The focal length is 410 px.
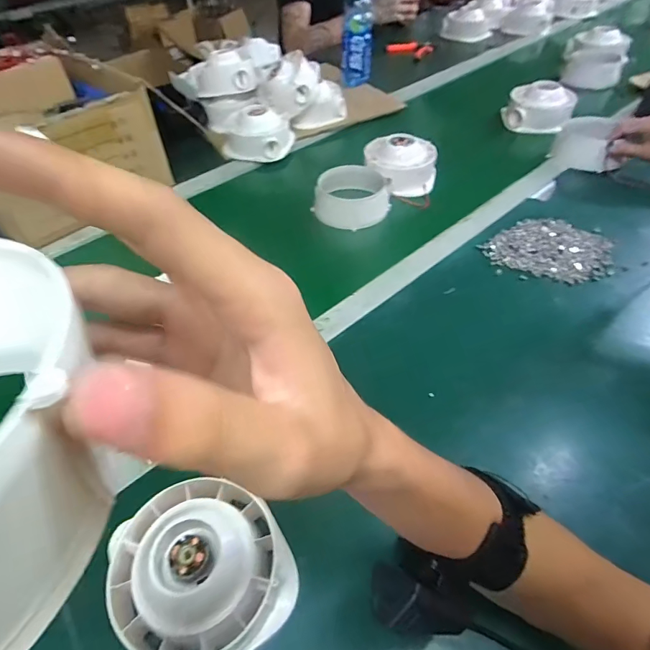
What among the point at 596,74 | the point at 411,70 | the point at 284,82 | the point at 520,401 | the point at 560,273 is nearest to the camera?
the point at 520,401

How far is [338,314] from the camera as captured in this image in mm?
545

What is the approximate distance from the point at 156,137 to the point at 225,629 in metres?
0.72

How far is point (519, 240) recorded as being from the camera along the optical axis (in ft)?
2.06

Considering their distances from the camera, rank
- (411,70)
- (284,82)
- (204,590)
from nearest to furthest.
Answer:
(204,590)
(284,82)
(411,70)

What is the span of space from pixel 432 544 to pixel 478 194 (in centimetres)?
65.9

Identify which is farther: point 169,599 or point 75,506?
point 169,599

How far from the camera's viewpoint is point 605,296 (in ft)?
1.84

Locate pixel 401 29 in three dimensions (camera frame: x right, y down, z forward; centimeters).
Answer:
(26.2, -101.4, 143.9)

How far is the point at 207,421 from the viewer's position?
0.09 metres

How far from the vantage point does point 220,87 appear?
87.1 centimetres

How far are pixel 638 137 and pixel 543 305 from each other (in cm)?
39.2

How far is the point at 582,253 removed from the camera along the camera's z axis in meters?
0.60

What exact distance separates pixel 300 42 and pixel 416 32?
2.736 ft

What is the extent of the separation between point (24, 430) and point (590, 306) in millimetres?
633

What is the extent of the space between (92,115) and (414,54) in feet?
3.14

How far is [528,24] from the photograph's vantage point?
127.1 cm

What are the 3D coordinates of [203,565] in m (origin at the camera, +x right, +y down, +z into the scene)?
(-0.091, 0.179, 0.296)

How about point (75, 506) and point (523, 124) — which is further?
point (523, 124)

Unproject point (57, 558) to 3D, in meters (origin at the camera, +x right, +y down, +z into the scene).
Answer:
(-0.056, 0.049, 0.082)

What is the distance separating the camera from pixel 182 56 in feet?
5.71

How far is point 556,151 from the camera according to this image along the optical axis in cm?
78.6

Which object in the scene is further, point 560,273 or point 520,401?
point 560,273
